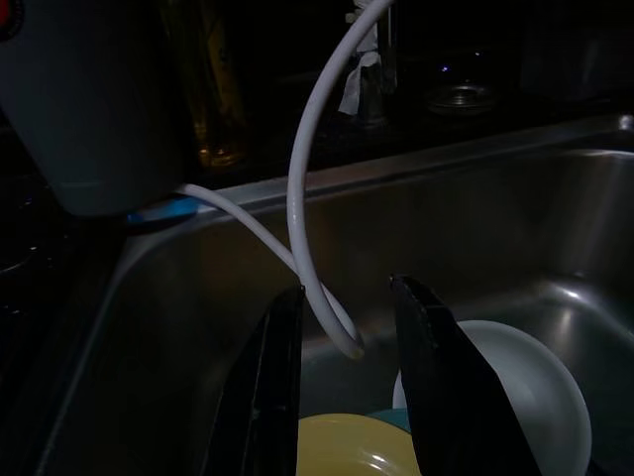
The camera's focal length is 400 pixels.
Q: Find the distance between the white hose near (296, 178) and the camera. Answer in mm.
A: 242 mm
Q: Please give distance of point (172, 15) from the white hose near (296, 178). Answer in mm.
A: 191 mm
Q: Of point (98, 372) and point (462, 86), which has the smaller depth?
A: point (98, 372)
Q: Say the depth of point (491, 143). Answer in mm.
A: 399 mm
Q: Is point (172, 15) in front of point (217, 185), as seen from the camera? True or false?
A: true
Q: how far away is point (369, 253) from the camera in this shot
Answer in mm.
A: 404 mm
